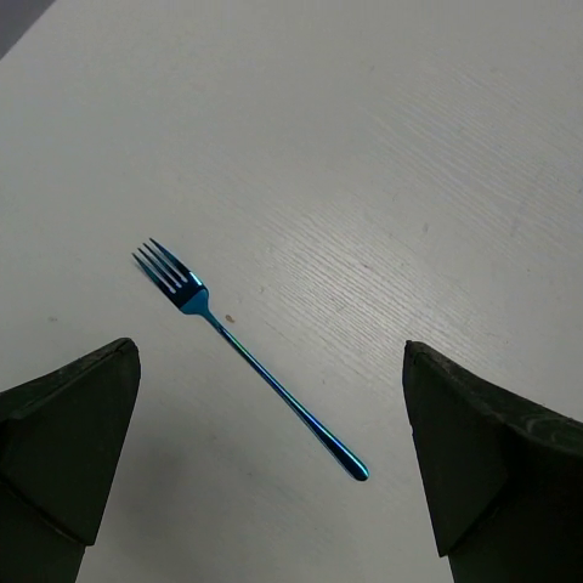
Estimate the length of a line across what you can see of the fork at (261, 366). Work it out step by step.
Actual size: about 21.7 cm
Edge pixels: (143, 248), (368, 473)
Size in the image = sqrt((368 - 143)^2 + (473 - 248)^2) = 318 px
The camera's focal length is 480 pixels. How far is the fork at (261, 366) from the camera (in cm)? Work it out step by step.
Depth = focal length * actual size / size in the image = 480 * 21.7 / 318 = 32.8 cm
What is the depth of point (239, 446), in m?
0.318
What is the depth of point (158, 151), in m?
0.340
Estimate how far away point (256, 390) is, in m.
0.323
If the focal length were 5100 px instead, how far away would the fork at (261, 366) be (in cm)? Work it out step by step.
Depth = focal length * actual size / size in the image = 5100 * 21.7 / 318 = 348.0 cm
